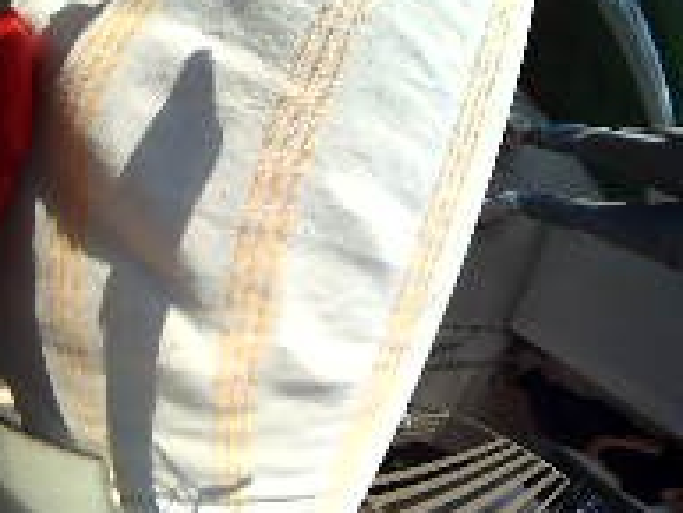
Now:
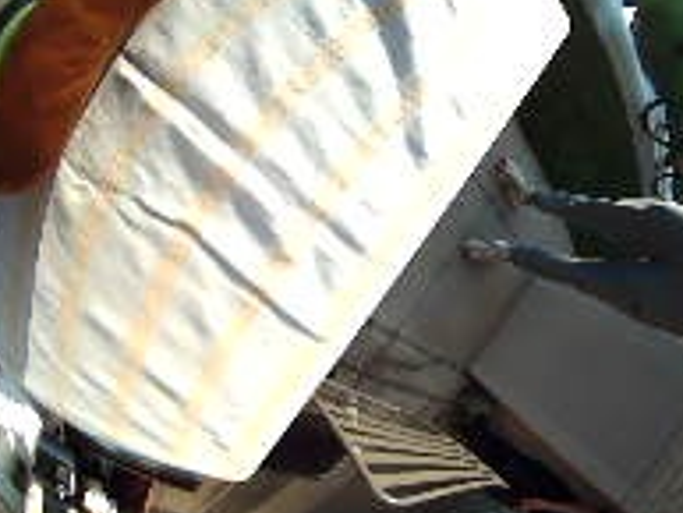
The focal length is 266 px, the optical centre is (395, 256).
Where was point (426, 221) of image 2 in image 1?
[384, 436]
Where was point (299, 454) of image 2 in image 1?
hidden
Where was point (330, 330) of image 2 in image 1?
out of view
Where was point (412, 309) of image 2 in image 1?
hidden
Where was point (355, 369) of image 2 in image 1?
hidden
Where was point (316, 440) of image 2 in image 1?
hidden
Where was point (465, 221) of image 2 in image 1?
hidden
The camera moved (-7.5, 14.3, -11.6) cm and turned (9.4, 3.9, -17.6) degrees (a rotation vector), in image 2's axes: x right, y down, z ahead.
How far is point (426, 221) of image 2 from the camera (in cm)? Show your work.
Match in image 1: (384, 436)
Lens distortion: too large to triangulate
Depth ≈ 22.9 cm
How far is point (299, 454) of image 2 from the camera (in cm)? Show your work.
Match in image 1: hidden, so can't triangulate
Depth ≈ 63.7 cm
